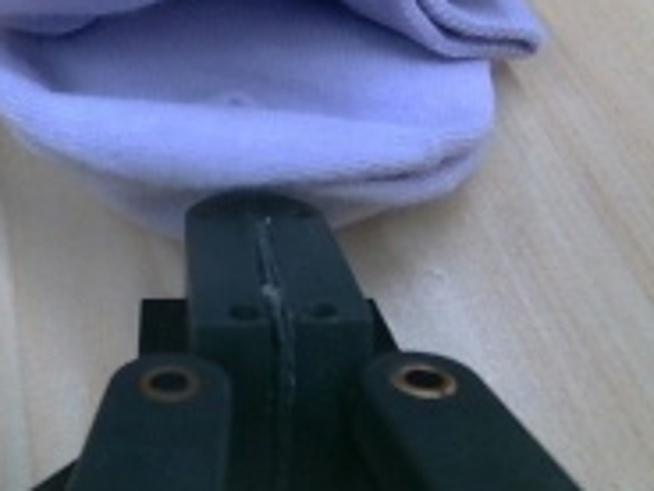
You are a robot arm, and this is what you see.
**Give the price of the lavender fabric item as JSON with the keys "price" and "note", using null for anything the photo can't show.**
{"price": null, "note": "The price can't be told from the photo."}

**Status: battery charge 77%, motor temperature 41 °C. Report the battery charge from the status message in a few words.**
77% battery charge

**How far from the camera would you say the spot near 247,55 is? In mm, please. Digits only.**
109

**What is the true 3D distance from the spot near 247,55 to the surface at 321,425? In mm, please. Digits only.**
58

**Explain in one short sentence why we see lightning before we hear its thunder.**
Light travels much faster than sound.

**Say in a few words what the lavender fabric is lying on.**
A light wooden surface

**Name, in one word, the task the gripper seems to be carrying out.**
Grasping

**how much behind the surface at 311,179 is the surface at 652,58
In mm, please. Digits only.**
54

